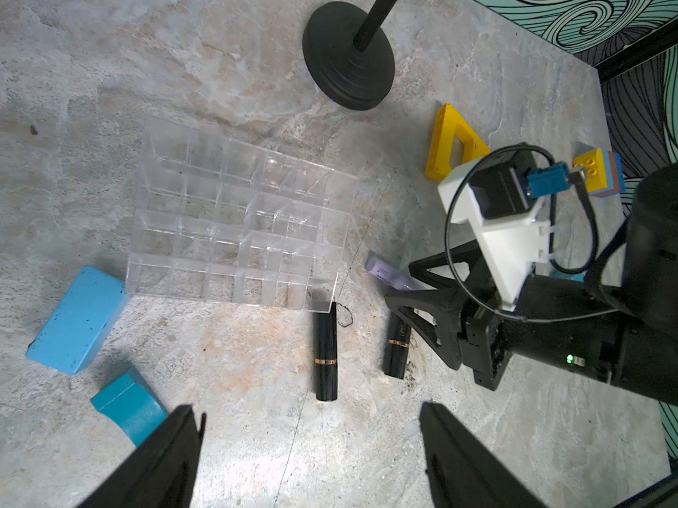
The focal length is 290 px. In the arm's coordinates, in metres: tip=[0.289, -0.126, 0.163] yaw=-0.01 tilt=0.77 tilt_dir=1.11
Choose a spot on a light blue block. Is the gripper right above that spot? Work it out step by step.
Light blue block: at (80, 319)
Going straight down, the gripper lands at: (234, 358)
Gap right in the image ≈ -0.098 m
Gap up in the image ≈ 0.029 m
Image right, in the arm's axes = (cos(yaw), sin(yaw)) = (cos(-0.01), sin(-0.01)) = (1.000, -0.010)
Image up, in the arm's axes = (-sin(yaw), cos(yaw)) = (0.010, 1.000)
Move = gap right · image right + gap up · image up = -0.098 · (1.000, -0.010) + 0.029 · (0.010, 1.000) = (-0.098, 0.030) m
New position = tip + move = (0.289, -0.126) + (-0.098, 0.030) = (0.191, -0.096) m
Length of the move = √((-0.098)² + 0.030²) = 0.102 m
Lined up (within 0.02 m)? 0.102 ≥ 0.02, so no
